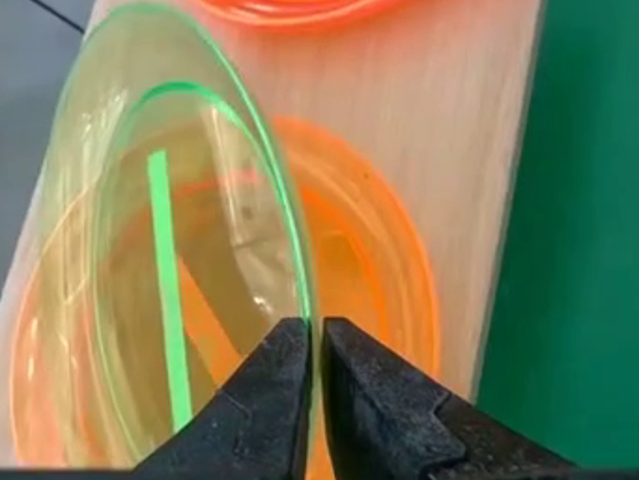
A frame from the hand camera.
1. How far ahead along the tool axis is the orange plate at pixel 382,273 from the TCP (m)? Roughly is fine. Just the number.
0.06
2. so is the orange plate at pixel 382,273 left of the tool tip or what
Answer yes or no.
no
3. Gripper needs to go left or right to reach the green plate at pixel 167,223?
left
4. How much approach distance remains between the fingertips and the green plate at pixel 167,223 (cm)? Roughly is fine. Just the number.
7
